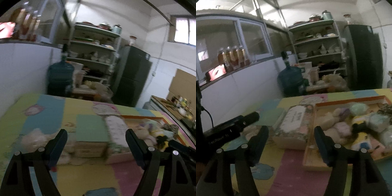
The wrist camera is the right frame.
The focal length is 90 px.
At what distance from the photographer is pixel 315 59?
1.923m

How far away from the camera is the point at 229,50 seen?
44.7cm

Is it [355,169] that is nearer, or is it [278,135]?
[355,169]

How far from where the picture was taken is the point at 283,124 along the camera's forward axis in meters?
0.235

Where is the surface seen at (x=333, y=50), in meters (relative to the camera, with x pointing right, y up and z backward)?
(0.804, 0.968, -1.570)

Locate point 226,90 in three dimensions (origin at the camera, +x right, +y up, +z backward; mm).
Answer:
(-392, 50, -439)

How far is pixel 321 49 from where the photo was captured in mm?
1649

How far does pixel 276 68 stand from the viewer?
1.044 metres

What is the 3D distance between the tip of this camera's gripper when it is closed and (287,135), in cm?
8.4

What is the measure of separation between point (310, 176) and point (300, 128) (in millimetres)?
114

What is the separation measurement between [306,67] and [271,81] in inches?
24.47

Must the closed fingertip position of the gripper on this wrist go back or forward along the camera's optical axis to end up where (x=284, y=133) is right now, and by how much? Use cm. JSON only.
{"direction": "forward", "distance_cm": 8.0}

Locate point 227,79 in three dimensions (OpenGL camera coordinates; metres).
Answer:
(-0.398, 0.120, -0.451)

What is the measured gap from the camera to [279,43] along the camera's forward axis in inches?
57.56

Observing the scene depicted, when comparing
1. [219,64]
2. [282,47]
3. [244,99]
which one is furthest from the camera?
[282,47]

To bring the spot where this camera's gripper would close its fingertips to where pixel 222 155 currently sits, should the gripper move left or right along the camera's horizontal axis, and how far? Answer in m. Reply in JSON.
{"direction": "left", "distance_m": 0.061}

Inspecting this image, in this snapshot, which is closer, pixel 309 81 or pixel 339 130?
pixel 339 130

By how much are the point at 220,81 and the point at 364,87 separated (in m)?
2.180

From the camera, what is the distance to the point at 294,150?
21.5cm

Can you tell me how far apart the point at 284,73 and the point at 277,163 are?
37.19 inches

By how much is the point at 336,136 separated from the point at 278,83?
37.01 inches

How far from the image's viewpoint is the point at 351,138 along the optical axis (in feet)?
0.568

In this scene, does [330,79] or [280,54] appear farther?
[280,54]

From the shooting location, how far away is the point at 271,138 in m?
0.261

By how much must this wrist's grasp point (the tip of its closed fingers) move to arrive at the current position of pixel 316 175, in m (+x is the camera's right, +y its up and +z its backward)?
(0.050, -0.113, -0.011)

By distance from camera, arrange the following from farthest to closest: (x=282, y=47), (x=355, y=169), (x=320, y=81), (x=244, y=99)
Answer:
(x=282, y=47) > (x=320, y=81) > (x=244, y=99) > (x=355, y=169)

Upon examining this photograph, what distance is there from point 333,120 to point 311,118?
0.064 m
